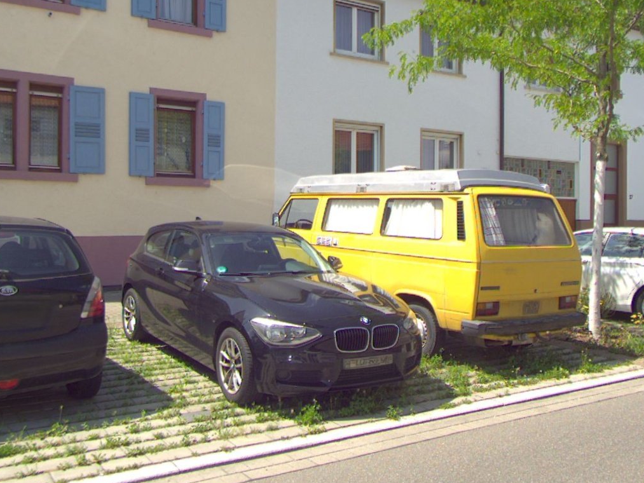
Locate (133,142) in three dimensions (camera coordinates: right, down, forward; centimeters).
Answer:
(-360, -181, 1163)

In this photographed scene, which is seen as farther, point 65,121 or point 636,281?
point 65,121

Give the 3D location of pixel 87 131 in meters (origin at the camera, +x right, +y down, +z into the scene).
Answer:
(-4.30, -1.94, 11.10)

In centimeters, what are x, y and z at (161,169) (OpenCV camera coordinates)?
(-320, -138, 1222)

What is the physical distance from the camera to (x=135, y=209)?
11.7m

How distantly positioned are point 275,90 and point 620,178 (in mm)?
12691

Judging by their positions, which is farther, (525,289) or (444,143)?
(444,143)

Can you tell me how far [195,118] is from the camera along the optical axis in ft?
40.8

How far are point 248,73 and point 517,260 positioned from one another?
8.18 metres

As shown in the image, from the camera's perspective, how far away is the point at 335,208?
330 inches

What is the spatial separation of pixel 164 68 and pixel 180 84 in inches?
16.4

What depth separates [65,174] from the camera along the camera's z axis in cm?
1091

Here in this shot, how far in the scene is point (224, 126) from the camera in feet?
41.9

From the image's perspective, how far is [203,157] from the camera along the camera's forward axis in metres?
12.5

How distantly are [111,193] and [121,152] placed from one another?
77cm

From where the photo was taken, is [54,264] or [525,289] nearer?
[54,264]

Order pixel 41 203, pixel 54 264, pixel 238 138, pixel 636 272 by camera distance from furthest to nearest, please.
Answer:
pixel 238 138 > pixel 41 203 > pixel 636 272 > pixel 54 264

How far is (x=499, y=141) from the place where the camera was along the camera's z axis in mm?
17364

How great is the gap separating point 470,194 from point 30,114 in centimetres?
845

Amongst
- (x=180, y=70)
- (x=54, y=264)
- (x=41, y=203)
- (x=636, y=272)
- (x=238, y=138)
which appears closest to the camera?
(x=54, y=264)

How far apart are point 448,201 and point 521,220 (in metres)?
1.48

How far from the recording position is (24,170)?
10497 millimetres

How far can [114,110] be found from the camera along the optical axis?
37.4 feet
